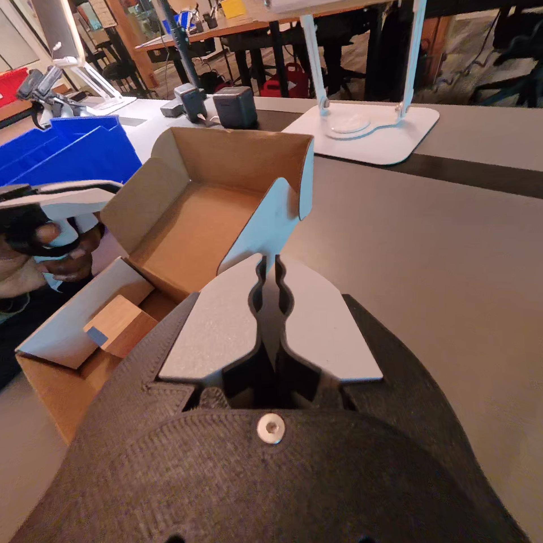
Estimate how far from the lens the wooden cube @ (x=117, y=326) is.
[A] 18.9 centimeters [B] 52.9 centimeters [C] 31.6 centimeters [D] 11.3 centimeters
[A] 18.9 centimeters
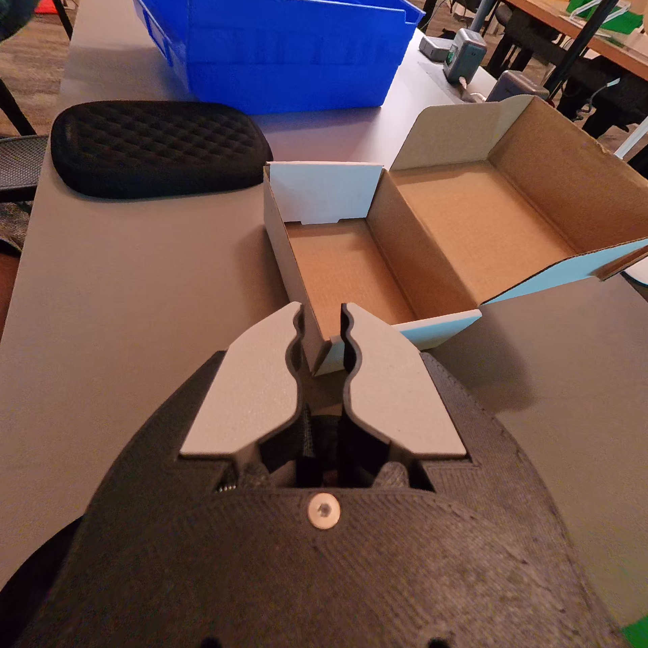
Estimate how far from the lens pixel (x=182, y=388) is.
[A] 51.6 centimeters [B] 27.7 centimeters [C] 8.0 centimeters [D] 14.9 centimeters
[C] 8.0 centimeters
